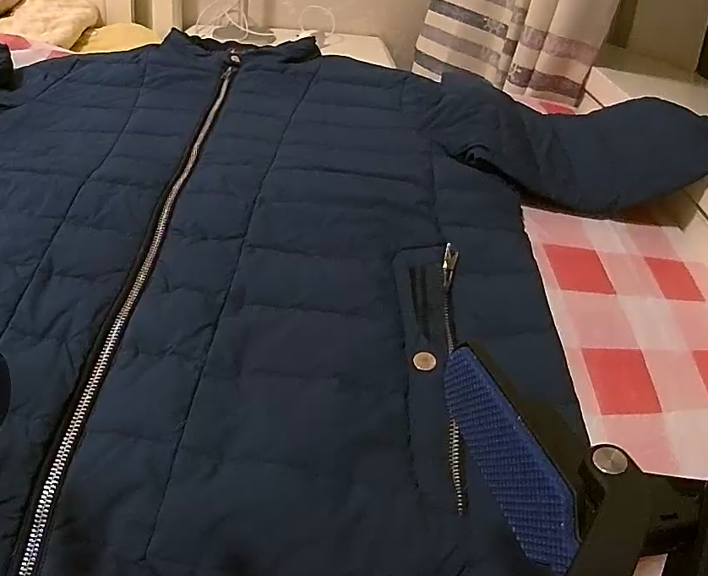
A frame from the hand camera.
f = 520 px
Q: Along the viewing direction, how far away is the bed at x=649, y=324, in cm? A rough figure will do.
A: 37 cm
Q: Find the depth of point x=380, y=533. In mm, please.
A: 213 mm
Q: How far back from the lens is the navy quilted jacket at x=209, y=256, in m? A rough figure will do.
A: 0.31 m
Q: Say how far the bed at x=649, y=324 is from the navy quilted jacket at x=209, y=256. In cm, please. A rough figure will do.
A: 34 cm
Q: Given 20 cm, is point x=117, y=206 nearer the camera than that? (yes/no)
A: no
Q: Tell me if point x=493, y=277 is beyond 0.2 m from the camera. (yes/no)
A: yes
